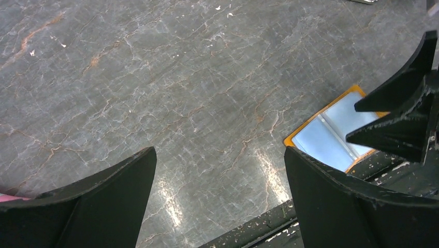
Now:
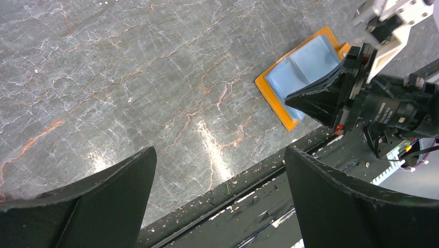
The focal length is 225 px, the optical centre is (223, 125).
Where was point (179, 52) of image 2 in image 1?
[235, 88]
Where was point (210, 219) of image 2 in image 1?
[267, 240]
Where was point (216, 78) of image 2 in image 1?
[268, 107]
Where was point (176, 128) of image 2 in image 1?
[233, 153]
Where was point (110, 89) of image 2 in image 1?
[180, 122]
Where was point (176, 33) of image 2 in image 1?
[231, 72]
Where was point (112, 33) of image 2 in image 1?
[181, 78]
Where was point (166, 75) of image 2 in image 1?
[224, 107]
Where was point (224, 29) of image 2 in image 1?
[274, 64]
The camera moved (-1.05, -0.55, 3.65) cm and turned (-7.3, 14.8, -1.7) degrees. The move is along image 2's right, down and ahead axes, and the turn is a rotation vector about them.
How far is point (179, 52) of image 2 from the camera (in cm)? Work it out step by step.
Match in image 1: (235, 88)
Lens distortion: small
Corrected for the turn = (235, 88) rotated by (7.3, -14.8, 1.7) degrees = (177, 56)
Disparity in y = 56 − 52 = 4 px, too small to triangulate
Depth ≈ 32.0 cm
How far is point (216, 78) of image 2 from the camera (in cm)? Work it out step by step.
Match in image 1: (268, 107)
Lens distortion: small
Corrected for the turn = (268, 107) rotated by (7.3, -14.8, 1.7) degrees = (210, 79)
Disparity in x = 210 − 216 = -6 px, too small to triangulate
Depth ≈ 33.7 cm
